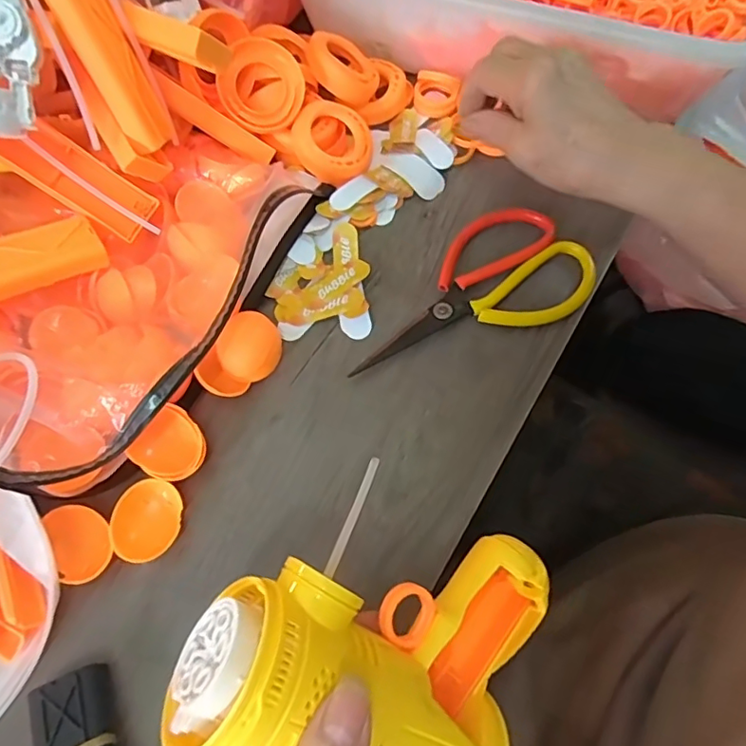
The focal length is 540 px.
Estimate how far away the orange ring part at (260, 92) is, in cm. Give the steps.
Edge pixels: (260, 37), (260, 135)
Physical span ~ 6.8 cm
Apparent span = 135 - 37 = 98 px
Depth = focal length * physical span / apparent span = 540 * 6.8 / 98 = 37.5 cm
